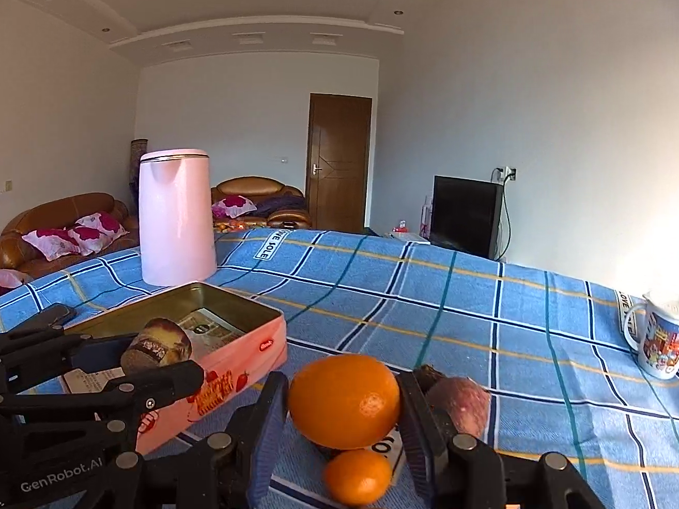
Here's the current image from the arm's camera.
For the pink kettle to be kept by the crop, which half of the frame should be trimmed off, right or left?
right
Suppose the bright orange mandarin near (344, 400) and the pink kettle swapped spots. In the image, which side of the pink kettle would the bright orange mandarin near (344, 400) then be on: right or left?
left
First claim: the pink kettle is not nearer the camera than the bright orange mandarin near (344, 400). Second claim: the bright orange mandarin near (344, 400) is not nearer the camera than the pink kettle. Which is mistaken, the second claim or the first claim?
the second claim
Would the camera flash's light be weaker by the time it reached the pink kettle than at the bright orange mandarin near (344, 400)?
yes
